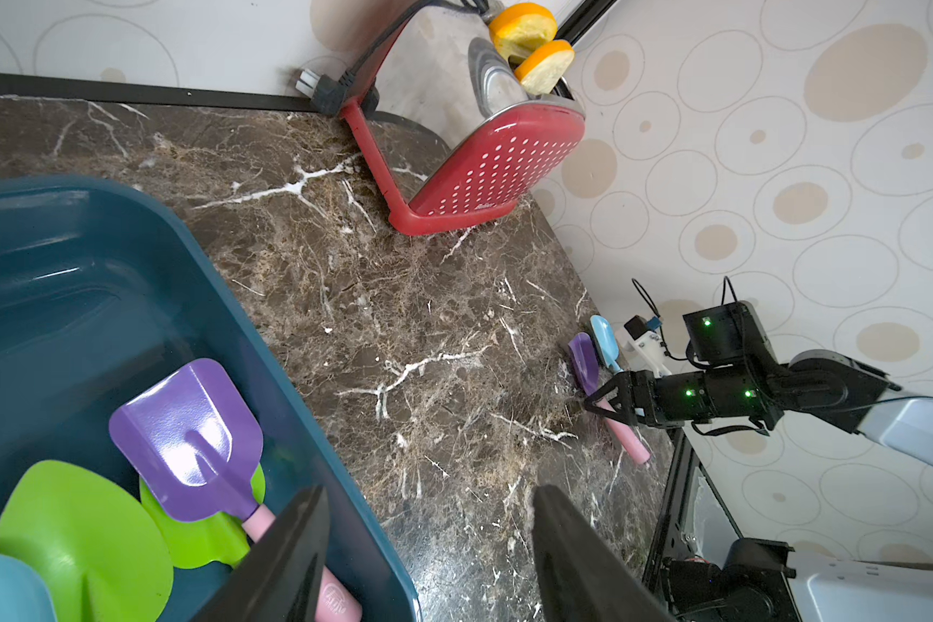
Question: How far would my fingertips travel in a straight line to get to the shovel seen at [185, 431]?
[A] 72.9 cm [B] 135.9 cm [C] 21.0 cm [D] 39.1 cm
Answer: [C]

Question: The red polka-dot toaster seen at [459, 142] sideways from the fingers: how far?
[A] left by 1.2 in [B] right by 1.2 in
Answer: [B]

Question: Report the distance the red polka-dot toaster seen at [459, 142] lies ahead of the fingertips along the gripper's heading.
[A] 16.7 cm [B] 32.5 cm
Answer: [B]

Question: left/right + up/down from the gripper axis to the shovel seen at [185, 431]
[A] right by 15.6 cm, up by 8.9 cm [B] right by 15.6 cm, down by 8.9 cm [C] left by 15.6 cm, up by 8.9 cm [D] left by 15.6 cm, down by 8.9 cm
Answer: [D]

